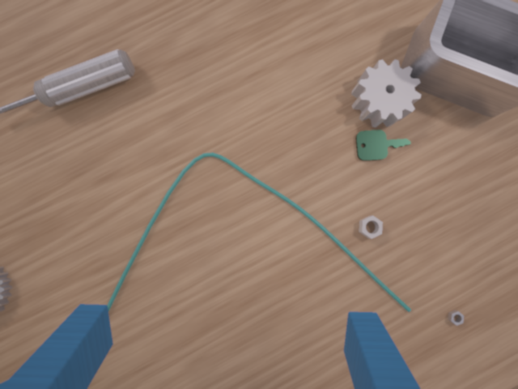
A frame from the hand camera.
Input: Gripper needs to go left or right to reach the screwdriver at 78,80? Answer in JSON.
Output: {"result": "left"}
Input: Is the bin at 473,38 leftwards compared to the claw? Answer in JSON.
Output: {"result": false}
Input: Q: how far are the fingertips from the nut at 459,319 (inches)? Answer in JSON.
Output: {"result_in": 9.8}
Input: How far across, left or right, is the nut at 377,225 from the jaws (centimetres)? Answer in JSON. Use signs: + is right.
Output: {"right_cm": 10.1}
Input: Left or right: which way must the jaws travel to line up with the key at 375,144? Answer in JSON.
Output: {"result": "right"}
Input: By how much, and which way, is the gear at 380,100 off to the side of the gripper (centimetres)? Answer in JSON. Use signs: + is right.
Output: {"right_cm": 10.0}
